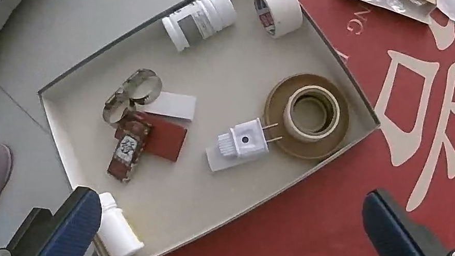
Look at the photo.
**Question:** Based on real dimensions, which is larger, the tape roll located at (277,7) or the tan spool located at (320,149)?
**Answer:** The tan spool

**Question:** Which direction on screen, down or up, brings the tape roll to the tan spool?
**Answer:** Down

